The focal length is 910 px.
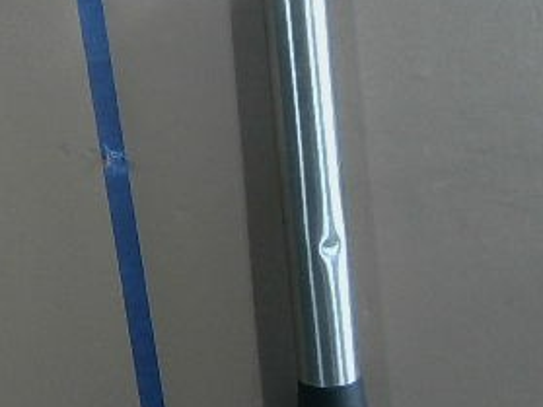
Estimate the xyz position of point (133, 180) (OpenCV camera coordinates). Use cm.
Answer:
(-5.5, -0.9, 36.0)

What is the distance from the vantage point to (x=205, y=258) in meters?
0.370

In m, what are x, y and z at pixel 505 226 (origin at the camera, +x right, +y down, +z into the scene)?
(0.093, 0.009, 0.383)

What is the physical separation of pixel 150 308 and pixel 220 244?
3.9 cm

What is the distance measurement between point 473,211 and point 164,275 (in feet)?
0.416

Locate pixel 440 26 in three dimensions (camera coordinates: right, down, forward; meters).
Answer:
(0.066, -0.070, 0.365)

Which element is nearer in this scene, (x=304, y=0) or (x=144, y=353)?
(x=304, y=0)

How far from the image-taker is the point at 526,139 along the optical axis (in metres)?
0.377

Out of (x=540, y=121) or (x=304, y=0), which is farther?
(x=540, y=121)

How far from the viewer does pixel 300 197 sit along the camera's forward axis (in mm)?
354

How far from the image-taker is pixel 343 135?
0.368 m

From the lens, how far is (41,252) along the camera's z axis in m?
0.360

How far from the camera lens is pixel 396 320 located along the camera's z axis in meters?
0.384

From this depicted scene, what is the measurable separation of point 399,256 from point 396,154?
4.1 cm

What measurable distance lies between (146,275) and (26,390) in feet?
0.228

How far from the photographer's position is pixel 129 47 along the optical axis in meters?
0.350

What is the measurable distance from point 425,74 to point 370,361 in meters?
0.118

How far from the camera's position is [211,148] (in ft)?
1.187

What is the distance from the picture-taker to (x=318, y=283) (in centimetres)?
35.8

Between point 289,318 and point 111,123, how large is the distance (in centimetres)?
10.7
